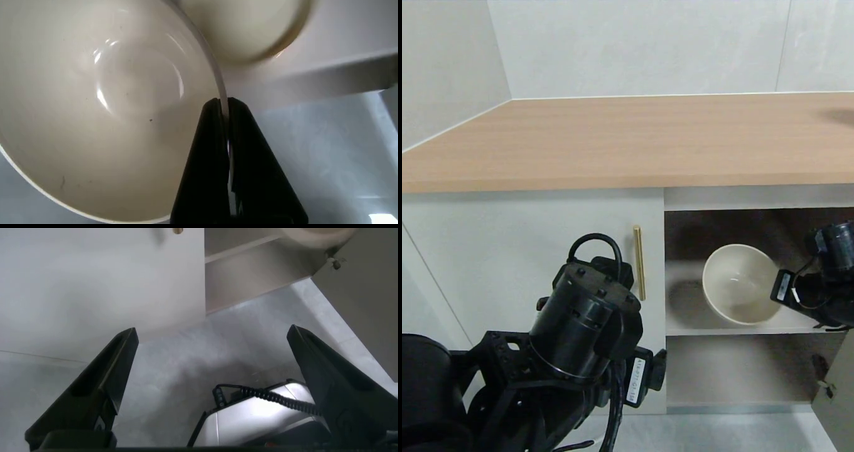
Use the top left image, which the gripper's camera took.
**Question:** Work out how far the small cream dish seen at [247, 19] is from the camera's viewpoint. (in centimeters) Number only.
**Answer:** 26.2

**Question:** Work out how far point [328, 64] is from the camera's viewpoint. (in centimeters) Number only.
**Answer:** 22.0

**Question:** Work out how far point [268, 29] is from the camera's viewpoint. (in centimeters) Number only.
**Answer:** 25.0

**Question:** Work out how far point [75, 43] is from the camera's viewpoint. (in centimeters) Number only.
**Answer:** 16.4

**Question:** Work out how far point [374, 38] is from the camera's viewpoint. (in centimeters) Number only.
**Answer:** 20.4

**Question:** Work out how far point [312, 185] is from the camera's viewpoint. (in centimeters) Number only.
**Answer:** 57.3

